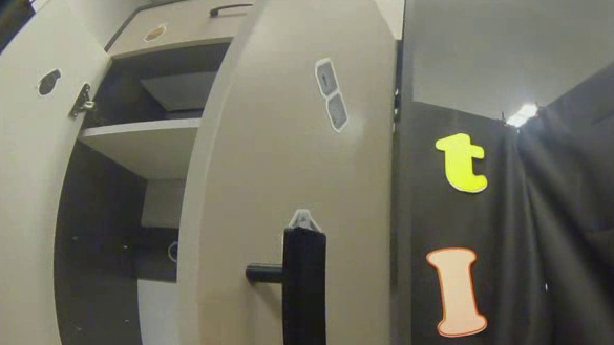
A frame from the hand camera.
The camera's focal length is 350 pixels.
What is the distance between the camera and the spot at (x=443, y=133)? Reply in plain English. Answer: The camera's distance to the spot at (x=443, y=133) comes out to 113.4cm.
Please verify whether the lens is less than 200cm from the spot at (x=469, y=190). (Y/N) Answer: Y
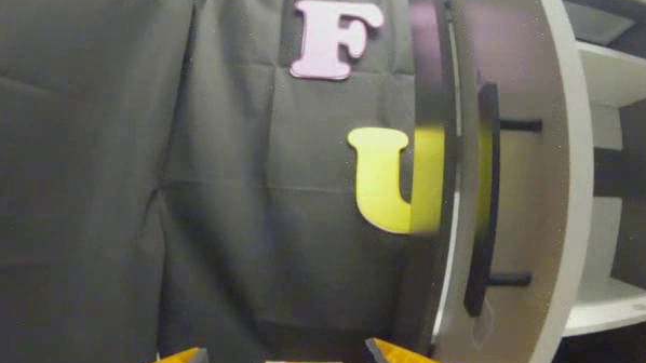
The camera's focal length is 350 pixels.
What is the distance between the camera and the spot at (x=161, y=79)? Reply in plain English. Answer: The camera's distance to the spot at (x=161, y=79) comes out to 91.4cm.
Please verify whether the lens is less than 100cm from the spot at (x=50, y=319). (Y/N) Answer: Y
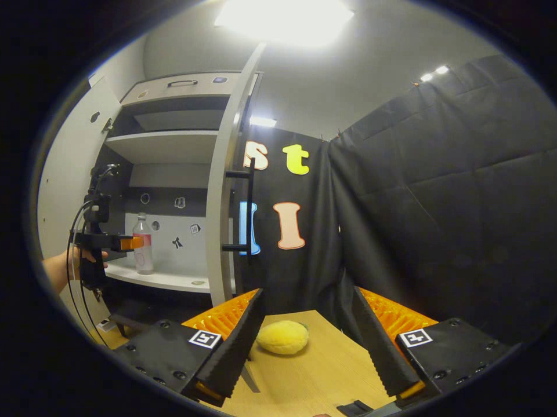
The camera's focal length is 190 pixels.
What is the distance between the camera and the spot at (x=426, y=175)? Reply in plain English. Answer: The camera's distance to the spot at (x=426, y=175) comes out to 55.9cm.
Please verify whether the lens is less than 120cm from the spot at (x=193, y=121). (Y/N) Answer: Y
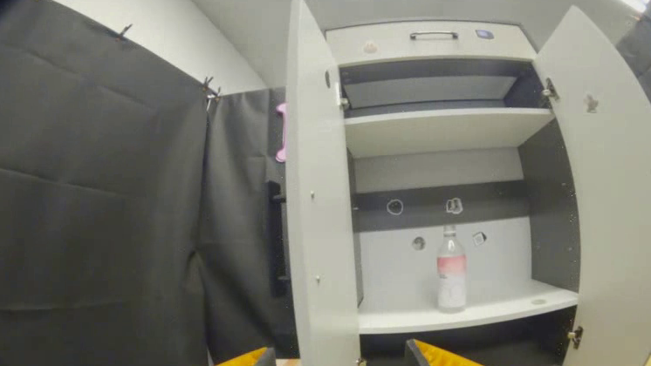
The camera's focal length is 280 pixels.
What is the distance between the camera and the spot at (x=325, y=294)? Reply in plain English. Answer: The camera's distance to the spot at (x=325, y=294) comes out to 32.3cm.
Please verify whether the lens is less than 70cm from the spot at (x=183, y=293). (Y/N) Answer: N
